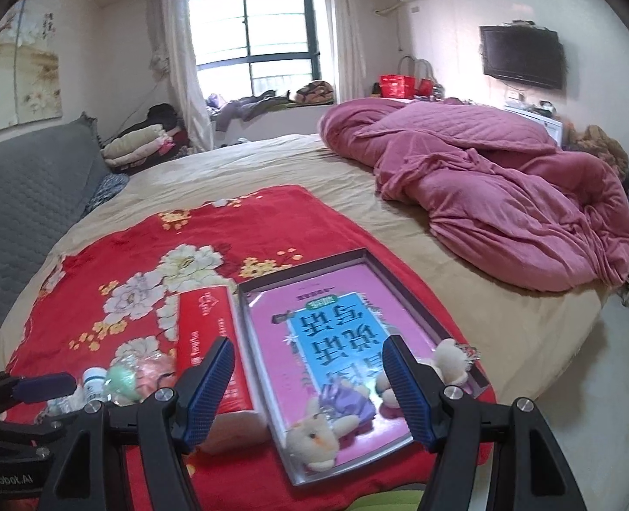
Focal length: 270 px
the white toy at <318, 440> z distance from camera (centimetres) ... 19.4
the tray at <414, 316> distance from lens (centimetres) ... 34.5
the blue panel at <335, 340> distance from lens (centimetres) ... 33.0
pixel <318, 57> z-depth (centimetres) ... 298.9
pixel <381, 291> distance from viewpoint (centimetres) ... 39.8
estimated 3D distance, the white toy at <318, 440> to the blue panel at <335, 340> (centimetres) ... 14.8
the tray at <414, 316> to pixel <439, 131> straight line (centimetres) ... 66.4
